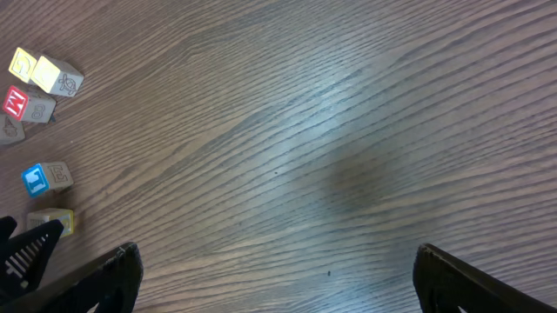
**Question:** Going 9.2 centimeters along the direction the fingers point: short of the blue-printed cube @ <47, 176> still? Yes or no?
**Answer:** yes

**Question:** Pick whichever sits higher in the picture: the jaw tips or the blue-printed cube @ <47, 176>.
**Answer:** the blue-printed cube @ <47, 176>

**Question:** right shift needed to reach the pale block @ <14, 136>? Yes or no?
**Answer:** no

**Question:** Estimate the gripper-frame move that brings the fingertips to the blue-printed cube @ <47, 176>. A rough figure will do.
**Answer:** left: 25 centimeters, then down: 8 centimeters, then forward: 20 centimeters

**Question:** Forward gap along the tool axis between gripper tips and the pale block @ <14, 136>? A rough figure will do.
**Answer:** around 24 centimeters

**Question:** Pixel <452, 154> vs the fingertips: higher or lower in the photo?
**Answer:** higher

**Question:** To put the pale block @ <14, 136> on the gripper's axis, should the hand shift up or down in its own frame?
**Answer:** down

